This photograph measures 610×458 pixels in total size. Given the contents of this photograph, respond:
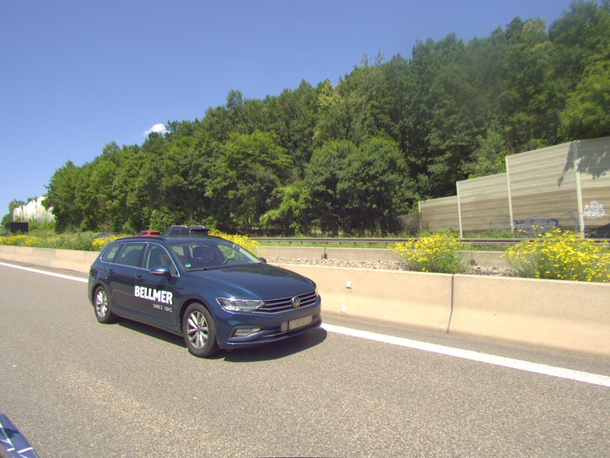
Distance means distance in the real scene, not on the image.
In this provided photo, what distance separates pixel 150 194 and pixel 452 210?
41.6m

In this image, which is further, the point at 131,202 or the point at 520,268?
the point at 131,202

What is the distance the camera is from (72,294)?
967 cm

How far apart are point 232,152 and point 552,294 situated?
1530 inches

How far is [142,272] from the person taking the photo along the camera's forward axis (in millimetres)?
5396

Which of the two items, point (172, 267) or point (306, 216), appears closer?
point (172, 267)

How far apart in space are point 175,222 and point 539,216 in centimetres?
4221

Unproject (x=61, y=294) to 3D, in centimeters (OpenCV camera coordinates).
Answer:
(-631, 165, 970)

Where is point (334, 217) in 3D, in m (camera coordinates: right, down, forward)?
(2.75, -1.02, 35.75)

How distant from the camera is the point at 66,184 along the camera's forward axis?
7723 centimetres

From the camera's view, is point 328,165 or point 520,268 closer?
point 520,268

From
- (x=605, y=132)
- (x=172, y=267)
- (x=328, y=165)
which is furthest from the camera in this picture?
(x=328, y=165)

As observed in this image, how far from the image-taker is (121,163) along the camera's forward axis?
60208 mm

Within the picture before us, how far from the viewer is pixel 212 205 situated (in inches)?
1766

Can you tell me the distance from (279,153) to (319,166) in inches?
449

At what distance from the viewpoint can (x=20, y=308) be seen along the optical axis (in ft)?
25.6

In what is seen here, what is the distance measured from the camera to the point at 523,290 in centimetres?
495

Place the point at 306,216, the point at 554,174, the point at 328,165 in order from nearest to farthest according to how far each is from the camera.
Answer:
the point at 554,174, the point at 328,165, the point at 306,216

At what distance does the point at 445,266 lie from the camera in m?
6.63

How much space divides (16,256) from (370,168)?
23.9 metres

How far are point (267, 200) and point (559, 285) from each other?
120 feet

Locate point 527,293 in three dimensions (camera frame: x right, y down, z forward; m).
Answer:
(2.85, 0.81, 4.95)

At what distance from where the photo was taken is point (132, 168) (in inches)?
2308
